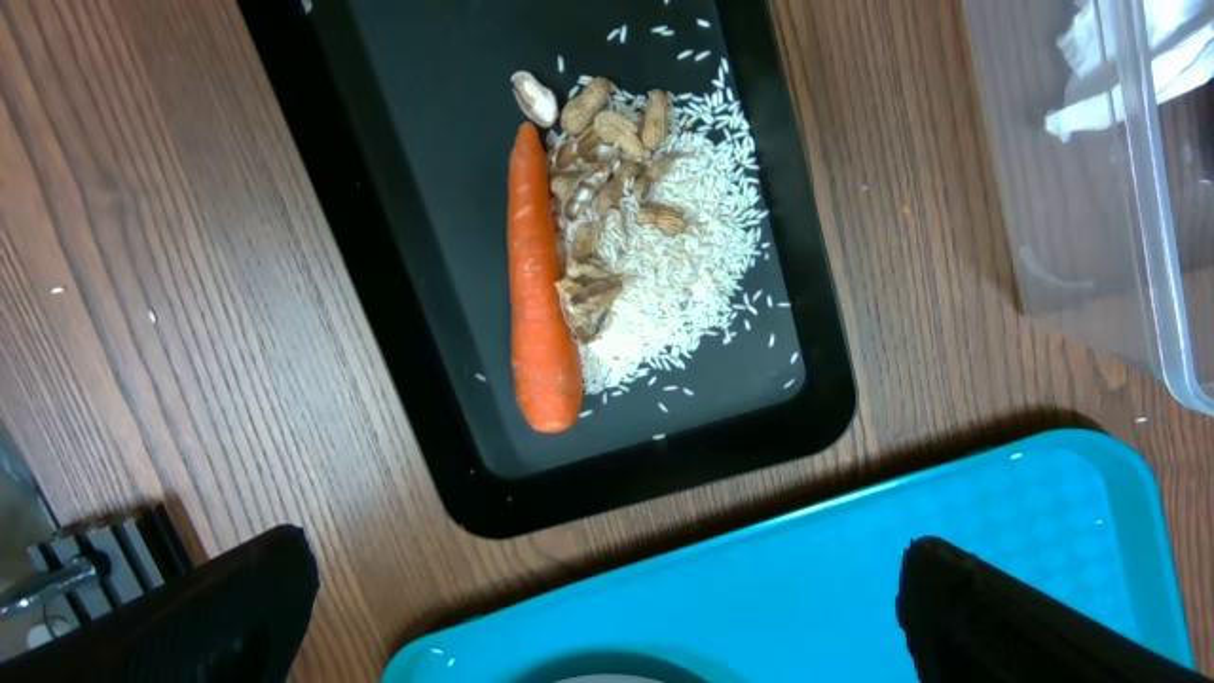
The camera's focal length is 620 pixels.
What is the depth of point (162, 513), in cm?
32.0
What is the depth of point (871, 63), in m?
0.267
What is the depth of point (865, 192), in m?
0.280
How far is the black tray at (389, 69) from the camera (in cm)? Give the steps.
True span ~ 19.2 cm
Edge pixels: (352, 275), (801, 153)
Span in pixels = sqrt((801 - 352)**2 + (275 - 153)**2) = 465 px
Distance = focal length * true span / span in pixels = 620 * 19.2 / 465 = 25.6 cm
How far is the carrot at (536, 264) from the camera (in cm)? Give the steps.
True span ~ 13.4 cm
Edge pixels: (522, 124), (553, 432)
Span in pixels = sqrt((553 - 522)**2 + (432 - 124)**2) = 310 px
Distance = focal length * true span / span in pixels = 620 * 13.4 / 310 = 26.8 cm
